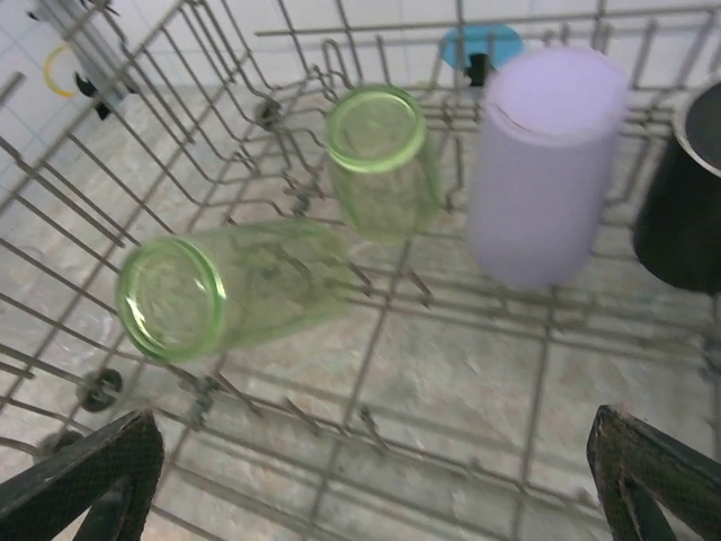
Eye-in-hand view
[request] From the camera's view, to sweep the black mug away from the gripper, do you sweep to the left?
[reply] no
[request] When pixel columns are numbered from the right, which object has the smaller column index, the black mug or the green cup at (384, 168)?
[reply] the black mug
